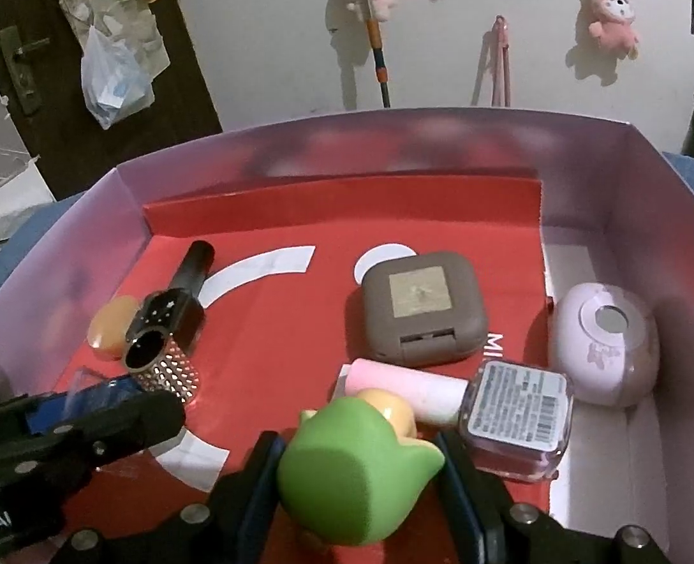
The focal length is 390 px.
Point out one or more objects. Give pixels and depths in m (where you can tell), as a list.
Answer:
- pink cylinder (407, 396)
- brown square case (423, 307): 0.145 m
- labelled clear box (519, 415)

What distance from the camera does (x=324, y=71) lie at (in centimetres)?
123.4

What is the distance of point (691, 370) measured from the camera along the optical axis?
9.2 centimetres

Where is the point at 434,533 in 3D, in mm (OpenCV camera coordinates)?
(27, 77, 100)

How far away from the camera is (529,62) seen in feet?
3.375

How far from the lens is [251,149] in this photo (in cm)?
20.8

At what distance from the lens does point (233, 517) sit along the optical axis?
71 mm

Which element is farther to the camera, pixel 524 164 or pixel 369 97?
pixel 369 97

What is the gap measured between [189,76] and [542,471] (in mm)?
1538

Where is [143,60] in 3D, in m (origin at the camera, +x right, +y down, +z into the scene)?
(-0.621, -0.712, 0.955)

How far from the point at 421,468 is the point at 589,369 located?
0.222 feet

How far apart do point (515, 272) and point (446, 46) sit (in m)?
1.203

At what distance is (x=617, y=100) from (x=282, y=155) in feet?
4.463

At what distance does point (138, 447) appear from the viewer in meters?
0.109

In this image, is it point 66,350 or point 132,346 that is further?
point 66,350

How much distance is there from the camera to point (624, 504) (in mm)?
91

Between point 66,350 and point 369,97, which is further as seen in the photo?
point 369,97

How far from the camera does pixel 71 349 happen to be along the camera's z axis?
19.7cm
